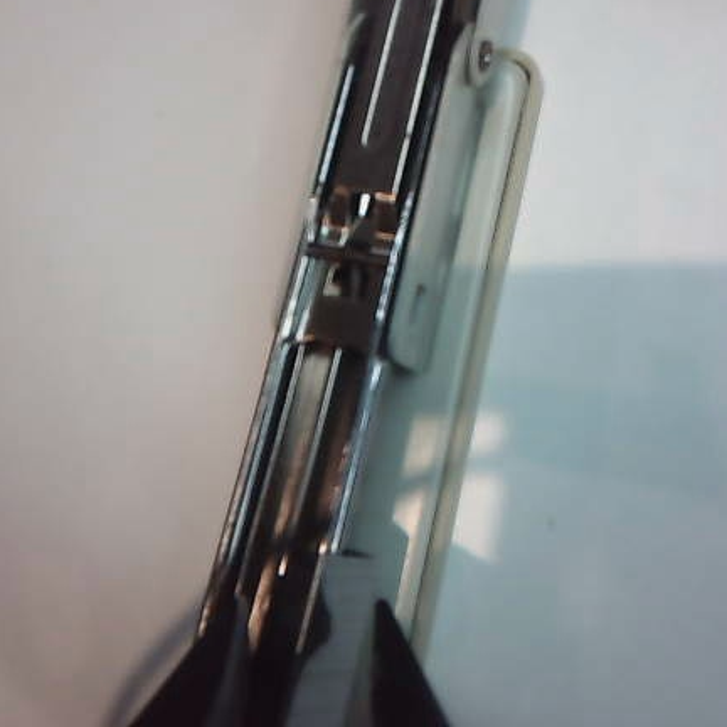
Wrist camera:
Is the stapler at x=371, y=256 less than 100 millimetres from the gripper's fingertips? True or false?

True.

